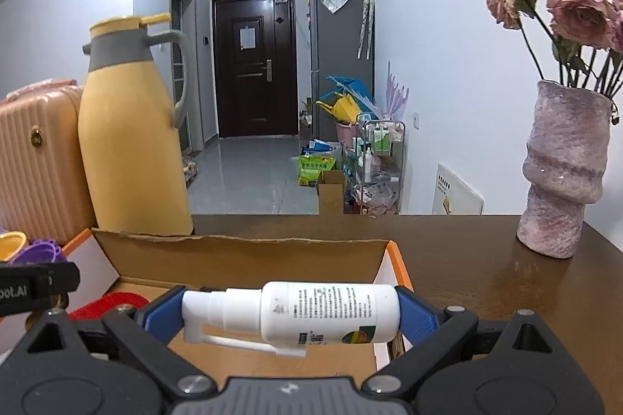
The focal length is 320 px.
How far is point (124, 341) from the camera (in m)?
0.068
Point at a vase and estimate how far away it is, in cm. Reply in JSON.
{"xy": [563, 169], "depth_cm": 29.9}
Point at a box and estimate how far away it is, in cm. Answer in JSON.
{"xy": [332, 181], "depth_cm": 206.7}
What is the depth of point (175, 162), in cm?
40.0
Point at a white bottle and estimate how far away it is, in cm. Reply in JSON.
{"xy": [293, 316], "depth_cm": 11.7}
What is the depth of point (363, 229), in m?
0.454
